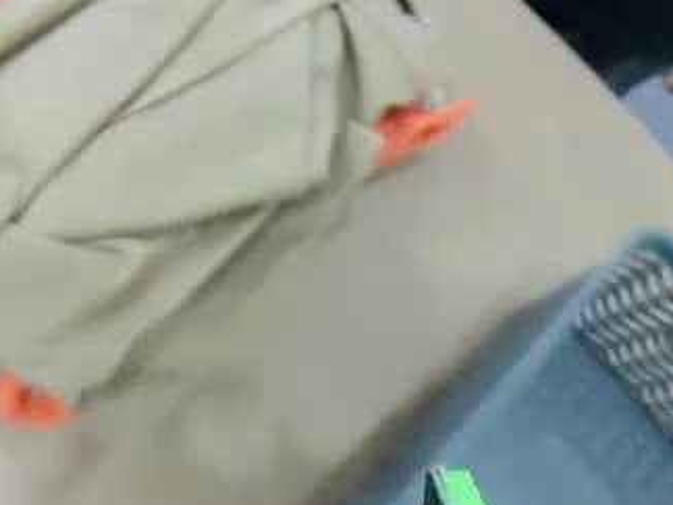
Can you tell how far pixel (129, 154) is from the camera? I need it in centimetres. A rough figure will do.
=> 32 centimetres
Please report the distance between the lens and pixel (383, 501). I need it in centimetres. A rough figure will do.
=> 30 centimetres
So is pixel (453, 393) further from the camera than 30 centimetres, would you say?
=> yes
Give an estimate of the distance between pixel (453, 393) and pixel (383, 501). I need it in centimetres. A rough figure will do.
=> 10 centimetres
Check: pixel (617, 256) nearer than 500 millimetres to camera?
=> yes
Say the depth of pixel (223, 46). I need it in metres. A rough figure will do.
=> 0.34 metres
